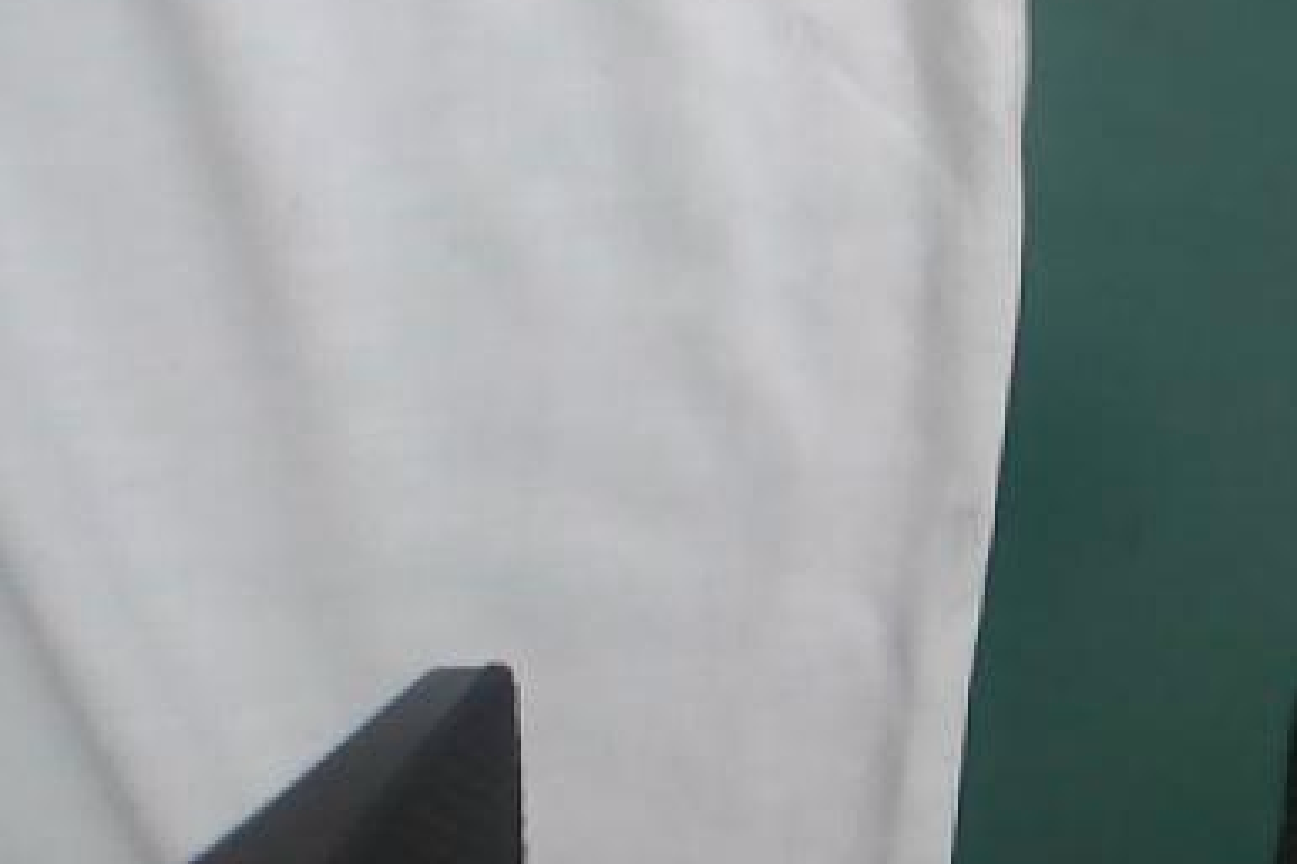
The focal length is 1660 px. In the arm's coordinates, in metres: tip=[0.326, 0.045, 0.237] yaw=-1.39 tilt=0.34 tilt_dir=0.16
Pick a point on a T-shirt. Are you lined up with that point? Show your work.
T-shirt: at (421, 233)
Where the gripper would land: (881, 531)
Error right in the image ≈ -0.076 m
Error up in the image ≈ 0.046 m
Image right, in the arm's axes = (cos(yaw), sin(yaw)) = (cos(-1.39), sin(-1.39)) = (0.180, -0.984)
Image up, in the arm's axes = (-sin(yaw), cos(yaw)) = (0.984, 0.180)
Move = error right × image right + error up × image up = -0.076 × (0.180, -0.984) + 0.046 × (0.984, 0.180) = (0.032, 0.083) m
Target = tip + move = (0.326, 0.045) + (0.032, 0.083) = (0.358, 0.128) m
Length of the move = √(0.032² + 0.083²) = 0.089 m
Lined up (within 0.02 m)? 0.089 ≥ 0.02, so no
